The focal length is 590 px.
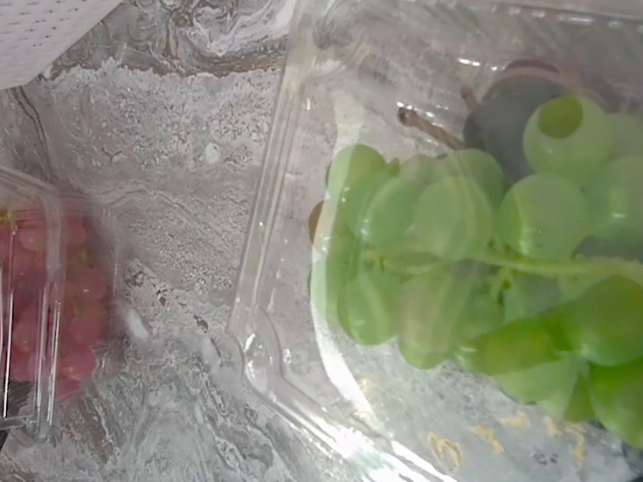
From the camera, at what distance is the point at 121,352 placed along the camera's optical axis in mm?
348

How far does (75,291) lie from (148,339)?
0.222ft

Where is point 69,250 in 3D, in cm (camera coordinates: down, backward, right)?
(0.6, -36.8, -16.5)

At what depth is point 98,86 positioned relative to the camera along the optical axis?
1.138ft

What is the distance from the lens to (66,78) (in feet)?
1.210

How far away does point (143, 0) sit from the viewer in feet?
1.037

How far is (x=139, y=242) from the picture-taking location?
331mm

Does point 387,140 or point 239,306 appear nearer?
point 387,140

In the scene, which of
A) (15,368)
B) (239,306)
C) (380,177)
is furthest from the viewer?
(15,368)

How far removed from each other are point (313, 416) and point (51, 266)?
0.200 metres

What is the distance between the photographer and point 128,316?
0.341 metres

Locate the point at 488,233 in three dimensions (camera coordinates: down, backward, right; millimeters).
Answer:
(-2, -142, 38)

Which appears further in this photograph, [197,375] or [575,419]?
[197,375]

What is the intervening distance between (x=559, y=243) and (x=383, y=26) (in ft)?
0.413

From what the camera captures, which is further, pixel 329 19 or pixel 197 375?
pixel 197 375

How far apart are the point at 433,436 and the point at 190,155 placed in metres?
0.172

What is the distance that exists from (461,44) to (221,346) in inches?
6.76

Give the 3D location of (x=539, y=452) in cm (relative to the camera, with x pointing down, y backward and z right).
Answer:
(6.6, -20.3, 7.1)

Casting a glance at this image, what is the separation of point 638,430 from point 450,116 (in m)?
0.118

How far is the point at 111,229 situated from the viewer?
0.347 meters

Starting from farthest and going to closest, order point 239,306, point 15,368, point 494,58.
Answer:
point 15,368 → point 239,306 → point 494,58

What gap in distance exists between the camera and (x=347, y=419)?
25.0 centimetres

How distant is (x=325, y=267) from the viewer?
0.571 ft
